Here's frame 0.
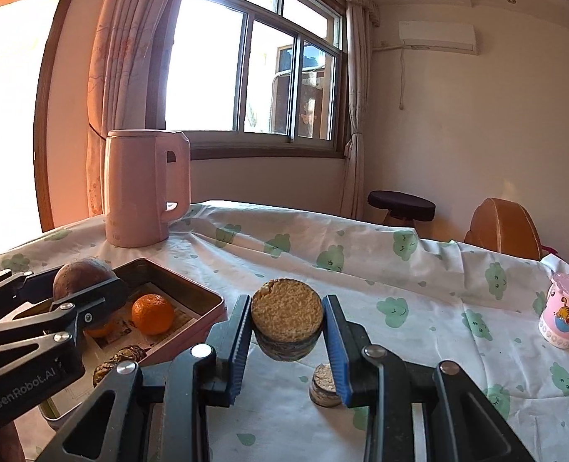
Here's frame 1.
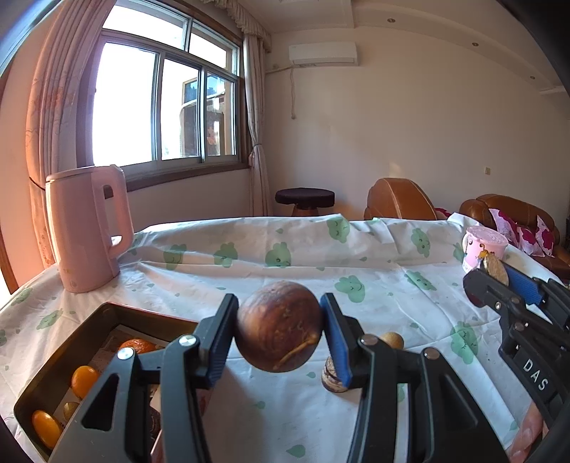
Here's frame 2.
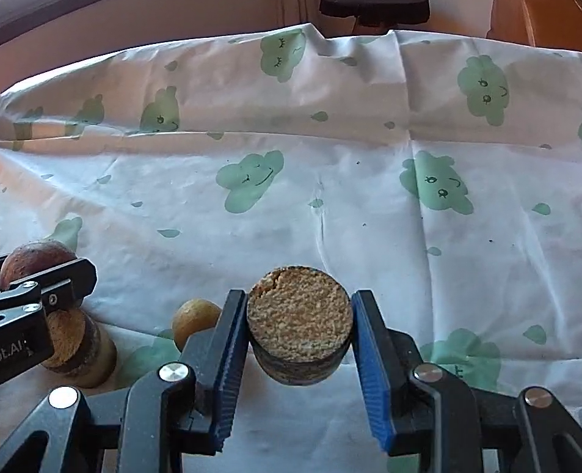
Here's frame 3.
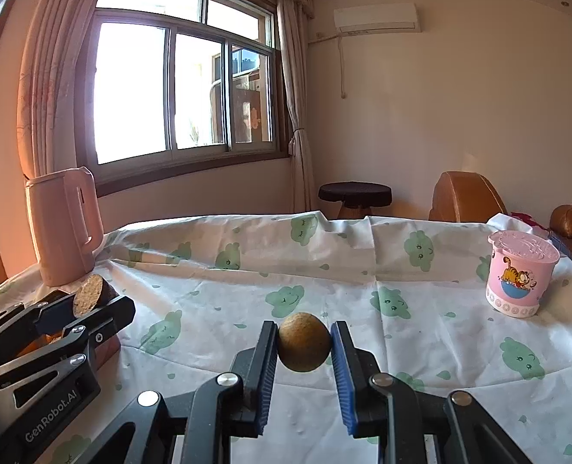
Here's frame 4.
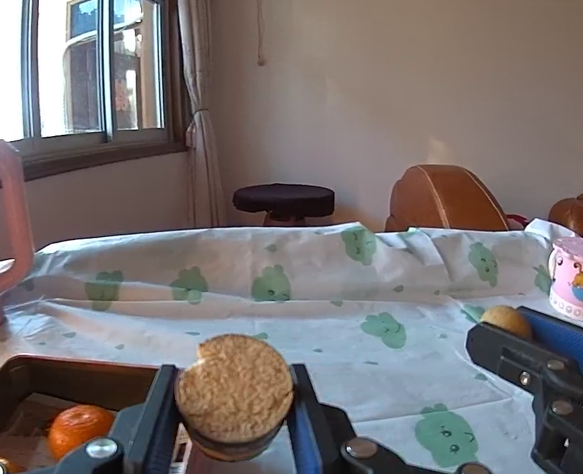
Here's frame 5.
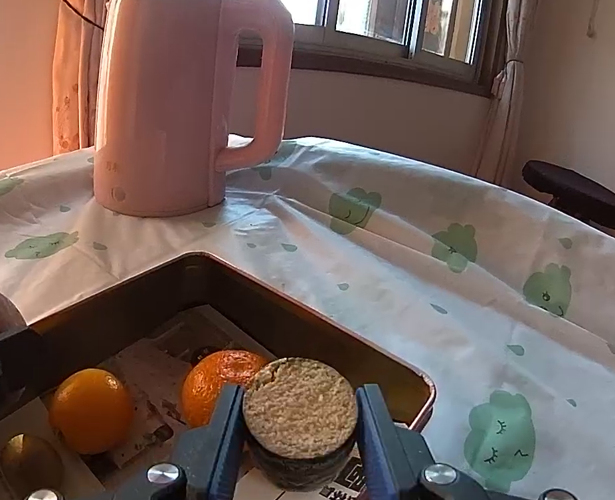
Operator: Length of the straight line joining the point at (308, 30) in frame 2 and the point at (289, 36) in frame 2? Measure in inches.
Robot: 0.8
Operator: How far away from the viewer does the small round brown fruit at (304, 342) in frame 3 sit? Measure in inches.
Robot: 4.0
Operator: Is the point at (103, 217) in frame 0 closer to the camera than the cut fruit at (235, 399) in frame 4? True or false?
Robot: False.
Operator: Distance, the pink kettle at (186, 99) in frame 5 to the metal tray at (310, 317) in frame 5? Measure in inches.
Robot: 9.4
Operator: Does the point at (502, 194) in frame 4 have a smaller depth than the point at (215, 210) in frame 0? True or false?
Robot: False.
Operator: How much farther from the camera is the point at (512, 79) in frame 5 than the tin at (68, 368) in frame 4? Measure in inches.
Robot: 65.7
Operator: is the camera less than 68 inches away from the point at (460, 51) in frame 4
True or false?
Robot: False.
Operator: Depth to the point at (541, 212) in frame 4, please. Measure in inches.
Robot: 91.7
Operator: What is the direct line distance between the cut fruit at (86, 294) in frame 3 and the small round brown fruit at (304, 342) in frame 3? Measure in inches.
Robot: 5.3
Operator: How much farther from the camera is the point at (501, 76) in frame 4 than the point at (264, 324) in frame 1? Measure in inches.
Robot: 82.4
